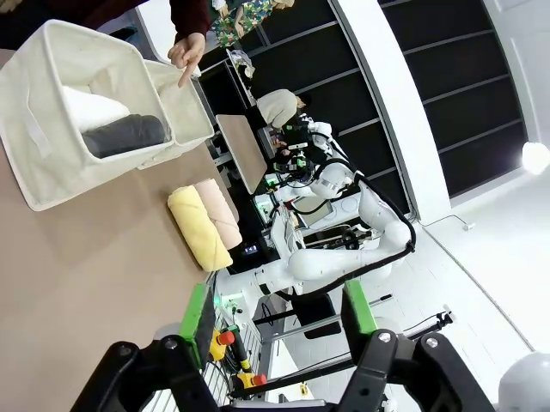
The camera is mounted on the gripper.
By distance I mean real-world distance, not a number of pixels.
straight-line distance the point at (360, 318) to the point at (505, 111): 5.3m.
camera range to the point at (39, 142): 0.3m.
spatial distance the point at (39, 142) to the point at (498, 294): 3.5m.
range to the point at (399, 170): 4.3m.
